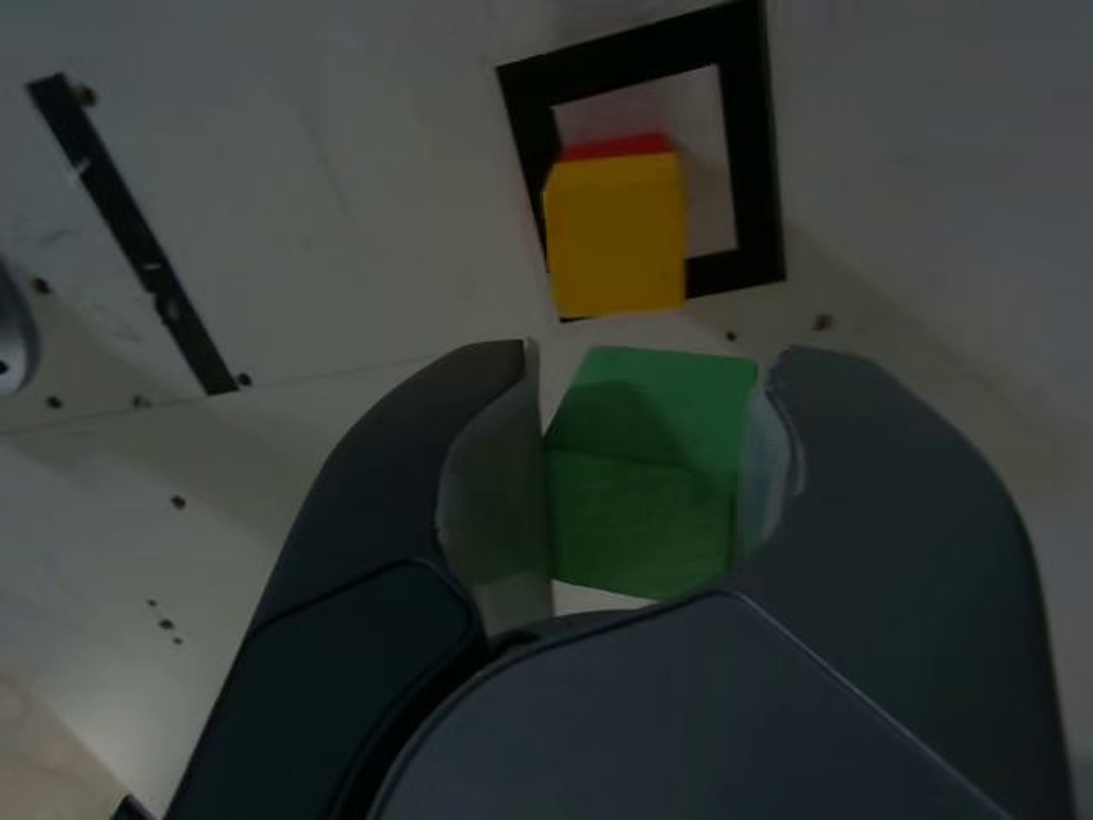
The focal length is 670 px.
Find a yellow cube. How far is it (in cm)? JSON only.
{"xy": [617, 209], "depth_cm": 20.4}
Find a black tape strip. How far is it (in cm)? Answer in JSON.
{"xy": [52, 93], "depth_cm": 27.2}
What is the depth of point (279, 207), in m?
0.287
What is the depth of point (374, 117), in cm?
26.3
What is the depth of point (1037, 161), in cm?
24.6
